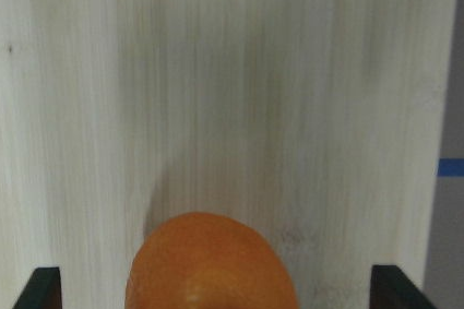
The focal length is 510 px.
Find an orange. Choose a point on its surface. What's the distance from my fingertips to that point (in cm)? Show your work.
Where the fingertips would meet: pixel (211, 279), depth ≈ 16.0 cm
Orange: pixel (211, 293), depth ≈ 19.0 cm
Ahead = object depth - fingertip depth = 19.0 - 16.0 = 3.0 cm
Right of the fingertips ≈ 0.2 cm
Down from the fingertips ≈ 1.6 cm
Straight-line distance = sqrt(ahead^2 + right^2 + down^2) = sqrt(3.0^2 + 0.2^2 + 1.6^2) = 3.4 cm
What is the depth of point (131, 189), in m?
0.247
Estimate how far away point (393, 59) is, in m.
0.226
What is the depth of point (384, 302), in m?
0.135
